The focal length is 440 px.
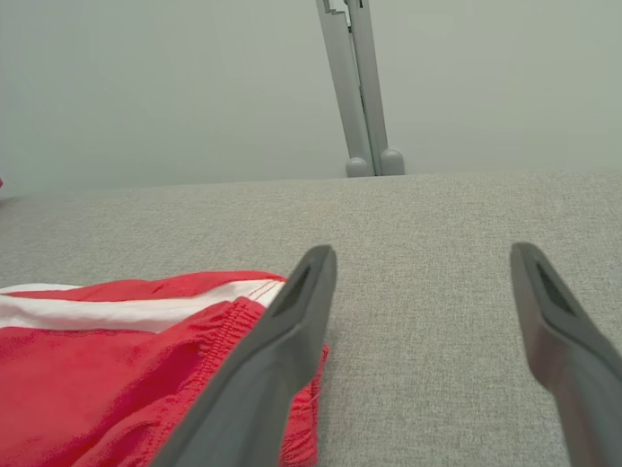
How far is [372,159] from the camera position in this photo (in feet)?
2.406

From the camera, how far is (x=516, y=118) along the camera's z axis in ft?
2.076

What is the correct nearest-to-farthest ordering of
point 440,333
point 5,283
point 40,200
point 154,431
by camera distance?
point 154,431, point 440,333, point 5,283, point 40,200

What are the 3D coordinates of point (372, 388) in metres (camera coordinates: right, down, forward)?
(0.031, 0.077, 0.218)

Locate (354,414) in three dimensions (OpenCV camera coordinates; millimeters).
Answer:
(21, 86, 209)

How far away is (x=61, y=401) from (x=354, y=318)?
0.147 meters

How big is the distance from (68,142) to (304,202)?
0.629 meters

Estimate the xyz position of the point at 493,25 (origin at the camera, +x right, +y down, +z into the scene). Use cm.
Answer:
(25.1, -29.1, 56.8)

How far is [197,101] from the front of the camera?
0.743 metres

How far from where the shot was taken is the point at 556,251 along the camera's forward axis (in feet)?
0.865

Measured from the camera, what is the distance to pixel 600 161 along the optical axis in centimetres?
63.3

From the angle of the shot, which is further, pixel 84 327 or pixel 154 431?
pixel 84 327

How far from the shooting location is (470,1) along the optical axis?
559mm

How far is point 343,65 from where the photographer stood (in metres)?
0.649

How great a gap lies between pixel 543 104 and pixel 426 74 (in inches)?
7.29

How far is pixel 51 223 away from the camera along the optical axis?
458 millimetres

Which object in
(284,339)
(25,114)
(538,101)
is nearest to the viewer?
(284,339)

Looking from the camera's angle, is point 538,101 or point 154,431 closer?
point 154,431

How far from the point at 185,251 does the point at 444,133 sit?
1.564ft

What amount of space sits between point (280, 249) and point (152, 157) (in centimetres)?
57.3

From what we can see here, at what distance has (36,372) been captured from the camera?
26.7 centimetres

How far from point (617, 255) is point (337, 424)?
201 mm

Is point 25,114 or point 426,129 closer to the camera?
point 426,129
